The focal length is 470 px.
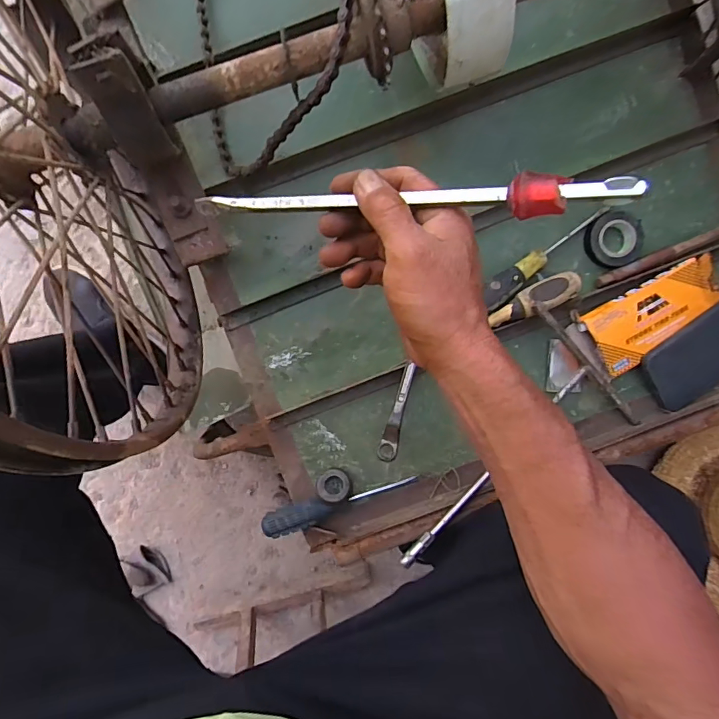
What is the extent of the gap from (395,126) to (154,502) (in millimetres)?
716

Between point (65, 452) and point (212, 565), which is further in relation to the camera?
point (212, 565)

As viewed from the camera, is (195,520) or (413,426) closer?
(413,426)

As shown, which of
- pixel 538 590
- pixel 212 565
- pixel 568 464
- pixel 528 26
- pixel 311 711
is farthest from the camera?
pixel 212 565

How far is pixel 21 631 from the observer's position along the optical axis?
1.236 feet

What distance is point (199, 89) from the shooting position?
14.63 inches

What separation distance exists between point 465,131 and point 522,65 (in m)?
0.088

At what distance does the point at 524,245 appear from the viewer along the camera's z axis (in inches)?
20.12

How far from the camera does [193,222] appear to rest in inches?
16.77

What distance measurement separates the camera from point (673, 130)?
1.635ft

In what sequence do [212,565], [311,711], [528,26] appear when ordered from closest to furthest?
1. [311,711]
2. [528,26]
3. [212,565]

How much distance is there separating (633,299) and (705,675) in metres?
0.363

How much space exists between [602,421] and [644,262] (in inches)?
7.16

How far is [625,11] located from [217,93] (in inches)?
17.64

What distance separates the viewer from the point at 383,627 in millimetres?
429

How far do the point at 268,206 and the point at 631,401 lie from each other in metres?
0.456

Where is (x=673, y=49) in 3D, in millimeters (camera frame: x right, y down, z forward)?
(342, -338, 508)

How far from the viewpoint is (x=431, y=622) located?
421 mm

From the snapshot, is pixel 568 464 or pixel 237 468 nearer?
pixel 568 464

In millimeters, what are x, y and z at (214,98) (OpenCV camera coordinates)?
(-118, -212, 379)

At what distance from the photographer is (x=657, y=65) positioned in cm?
50.8

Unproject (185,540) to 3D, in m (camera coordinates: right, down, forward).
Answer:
(-0.304, 0.317, 0.814)

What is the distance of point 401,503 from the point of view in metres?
0.534
